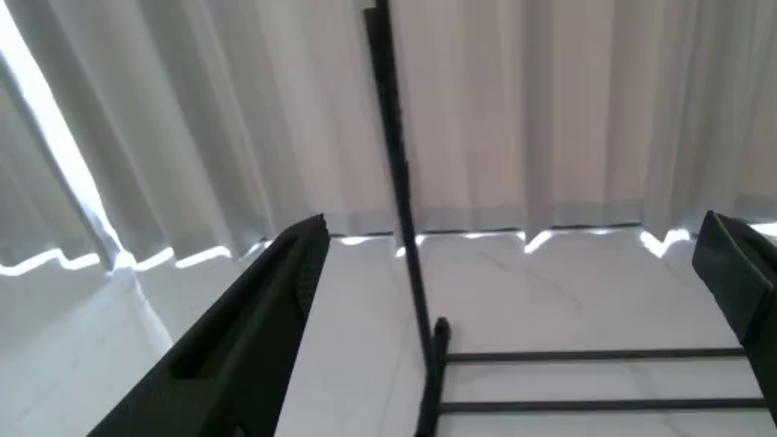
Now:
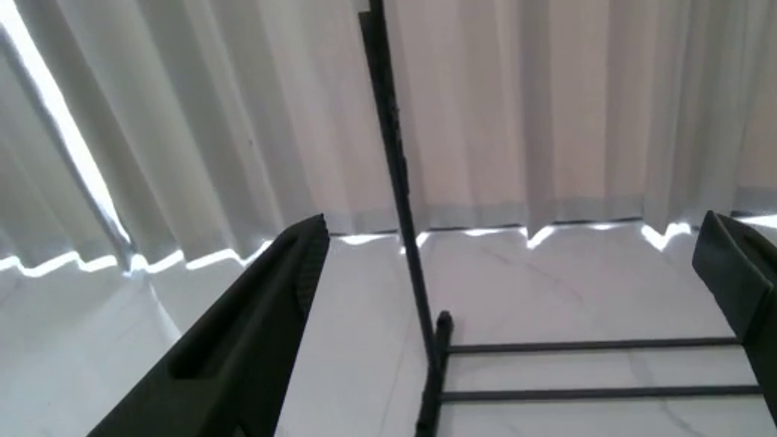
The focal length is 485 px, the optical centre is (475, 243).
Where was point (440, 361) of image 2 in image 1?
[438, 370]
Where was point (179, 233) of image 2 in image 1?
[169, 231]
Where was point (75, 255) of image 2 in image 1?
[58, 253]
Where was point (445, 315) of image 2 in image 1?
[442, 321]
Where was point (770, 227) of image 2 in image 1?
[770, 235]
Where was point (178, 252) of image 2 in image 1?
[167, 250]
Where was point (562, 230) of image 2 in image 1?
[560, 235]
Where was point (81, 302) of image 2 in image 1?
[64, 302]
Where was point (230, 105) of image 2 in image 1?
[223, 101]
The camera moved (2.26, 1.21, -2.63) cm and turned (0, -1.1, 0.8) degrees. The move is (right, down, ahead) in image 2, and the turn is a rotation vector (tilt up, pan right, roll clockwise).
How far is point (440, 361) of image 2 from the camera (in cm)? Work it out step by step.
Same point in image 1: (438, 370)
Lens distortion: small
Without the rotation = (438, 370) rotated by (0, 1.1, -0.8) degrees = (449, 370)
Parallax in x = 449 - 440 = 9 px, too small to triangulate
Depth ≈ 107.3 cm
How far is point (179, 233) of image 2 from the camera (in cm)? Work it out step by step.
Same point in image 1: (169, 231)
Lens distortion: small
Without the rotation = (169, 231) rotated by (0, 1.1, -0.8) degrees = (182, 235)
Parallax in x = 182 - 179 = 3 px, too small to triangulate
Depth ≈ 153.8 cm
